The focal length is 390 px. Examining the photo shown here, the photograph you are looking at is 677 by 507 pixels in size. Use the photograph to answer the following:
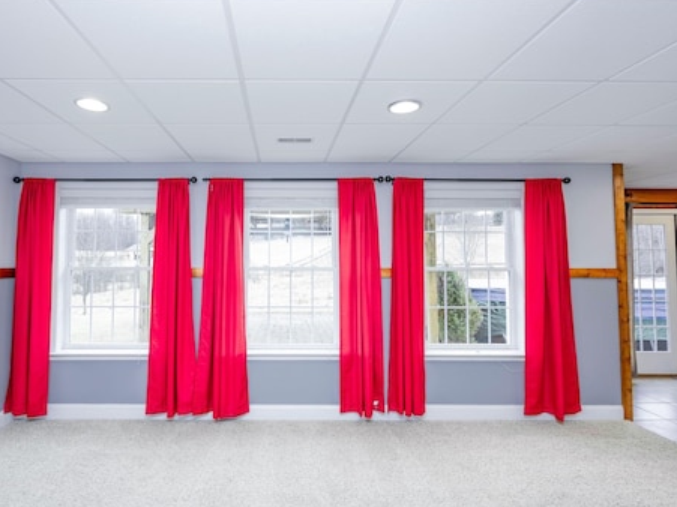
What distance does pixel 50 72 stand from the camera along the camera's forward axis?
1.67 metres

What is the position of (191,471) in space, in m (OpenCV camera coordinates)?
(-1.02, 1.49, 2.60)

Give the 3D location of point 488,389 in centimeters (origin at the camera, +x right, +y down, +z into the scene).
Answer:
(134, 124, 387)

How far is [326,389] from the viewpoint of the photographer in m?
3.65

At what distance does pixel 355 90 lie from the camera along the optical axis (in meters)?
2.07

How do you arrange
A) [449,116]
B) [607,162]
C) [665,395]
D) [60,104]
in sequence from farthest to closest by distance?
1. [665,395]
2. [607,162]
3. [449,116]
4. [60,104]

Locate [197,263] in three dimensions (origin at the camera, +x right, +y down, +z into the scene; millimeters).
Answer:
(-1332, 86, 3483)

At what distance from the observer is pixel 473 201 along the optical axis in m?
3.95

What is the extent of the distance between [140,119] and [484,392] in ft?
12.1

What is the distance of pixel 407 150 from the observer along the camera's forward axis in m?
3.36

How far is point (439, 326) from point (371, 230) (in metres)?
1.24

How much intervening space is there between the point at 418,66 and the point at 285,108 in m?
0.80

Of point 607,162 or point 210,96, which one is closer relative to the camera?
point 210,96

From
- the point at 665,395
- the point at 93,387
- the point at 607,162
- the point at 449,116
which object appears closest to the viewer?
the point at 449,116

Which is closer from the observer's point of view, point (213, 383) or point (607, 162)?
point (213, 383)

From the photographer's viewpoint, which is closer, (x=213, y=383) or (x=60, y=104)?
(x=60, y=104)

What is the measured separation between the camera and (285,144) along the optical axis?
3017mm

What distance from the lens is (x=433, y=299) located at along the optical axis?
4.09 metres

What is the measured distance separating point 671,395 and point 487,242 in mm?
2975

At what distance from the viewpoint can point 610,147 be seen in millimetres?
3497

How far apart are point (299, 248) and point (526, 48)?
8.30ft

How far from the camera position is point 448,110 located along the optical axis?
8.02 feet

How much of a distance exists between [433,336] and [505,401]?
2.67ft
